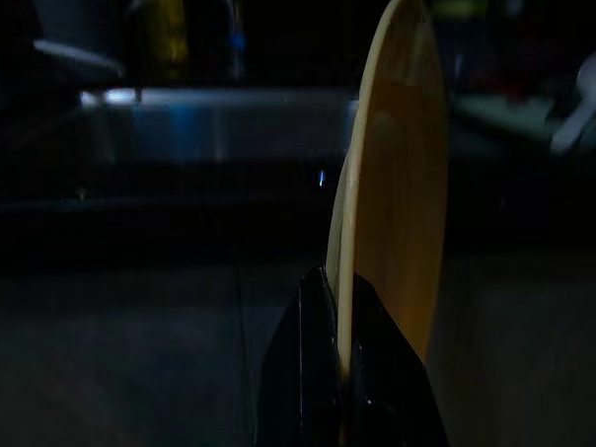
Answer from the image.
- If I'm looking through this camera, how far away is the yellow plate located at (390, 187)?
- ~0.174 metres
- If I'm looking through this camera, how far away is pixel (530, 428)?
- ~0.482 metres
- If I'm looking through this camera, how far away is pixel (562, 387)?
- ~0.446 metres
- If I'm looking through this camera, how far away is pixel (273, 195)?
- ~0.260 metres
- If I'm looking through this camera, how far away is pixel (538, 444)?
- ~0.502 metres
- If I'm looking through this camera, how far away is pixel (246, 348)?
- ~0.358 metres
